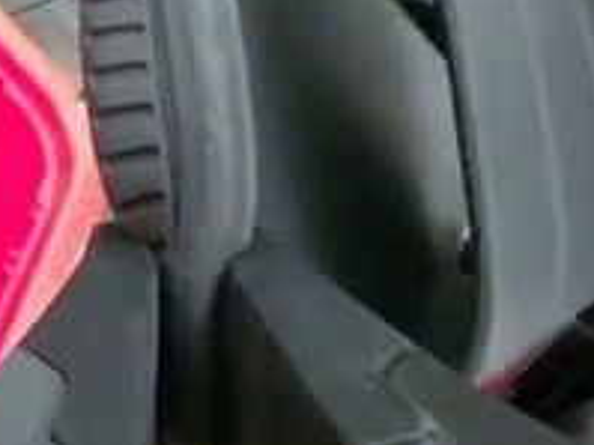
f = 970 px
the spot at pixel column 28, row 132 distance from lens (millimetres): 377
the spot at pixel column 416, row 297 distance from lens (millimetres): 152
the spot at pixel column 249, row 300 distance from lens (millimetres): 90
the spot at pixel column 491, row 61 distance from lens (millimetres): 141
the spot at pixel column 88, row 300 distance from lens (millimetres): 83
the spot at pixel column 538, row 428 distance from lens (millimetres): 68
